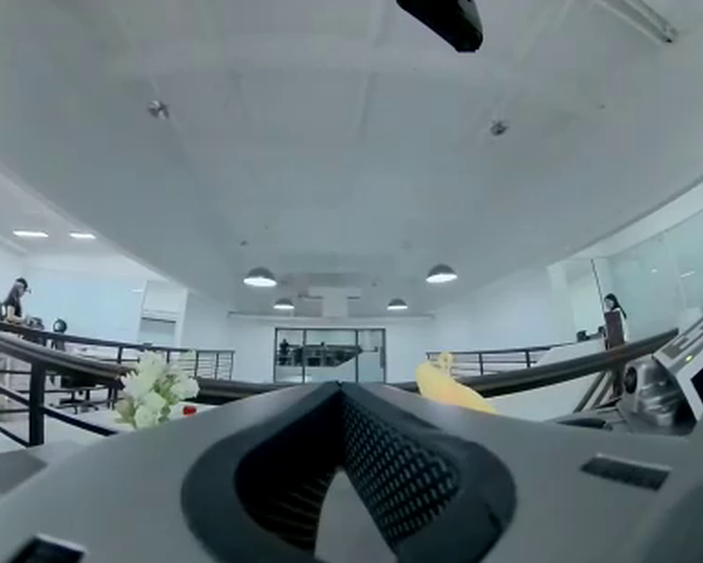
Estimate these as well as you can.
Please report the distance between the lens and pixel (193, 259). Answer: 4344 millimetres
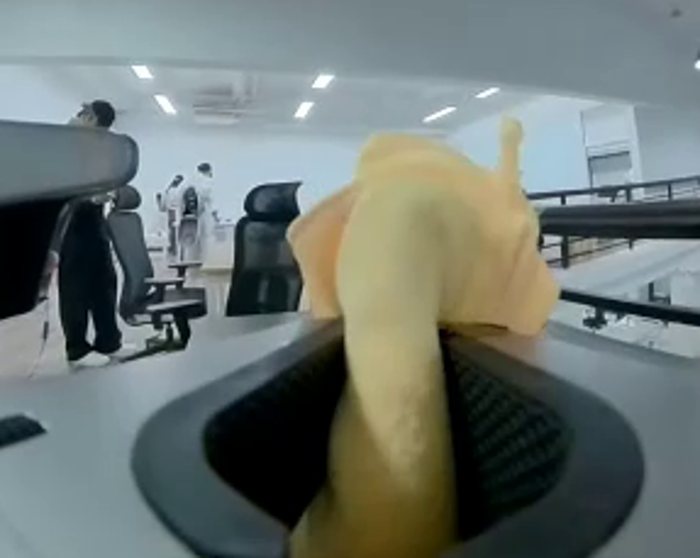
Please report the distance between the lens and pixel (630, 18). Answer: 2988 millimetres
